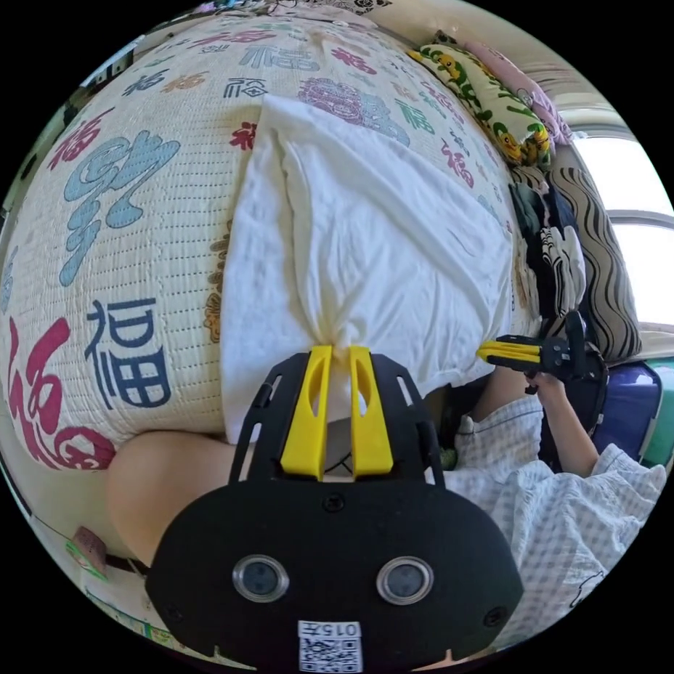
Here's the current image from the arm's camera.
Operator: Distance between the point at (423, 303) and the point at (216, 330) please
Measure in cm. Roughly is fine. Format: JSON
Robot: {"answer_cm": 24}
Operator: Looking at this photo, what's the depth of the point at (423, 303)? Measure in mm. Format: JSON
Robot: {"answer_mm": 249}
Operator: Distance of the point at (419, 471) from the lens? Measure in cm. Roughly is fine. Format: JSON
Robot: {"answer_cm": 6}
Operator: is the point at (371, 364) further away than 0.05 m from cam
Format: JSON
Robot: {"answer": true}
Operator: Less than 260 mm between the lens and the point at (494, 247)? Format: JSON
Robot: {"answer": false}
